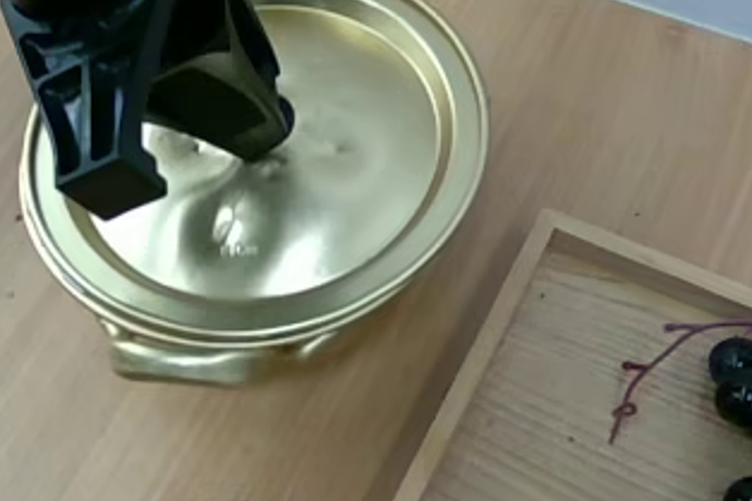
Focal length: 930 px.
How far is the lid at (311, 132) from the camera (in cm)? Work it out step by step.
Real size ~ 17.1 cm
Opposite edges: (82, 300), (450, 31)
Apparent size = sqrt((450 - 82)**2 + (300 - 31)**2) = 456 px
Distance from the camera = focal length * real size / apparent size = 930 * 17.1 / 456 = 34.9 cm
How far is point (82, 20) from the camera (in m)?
0.241
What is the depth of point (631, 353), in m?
0.362
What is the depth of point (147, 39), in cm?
23.2
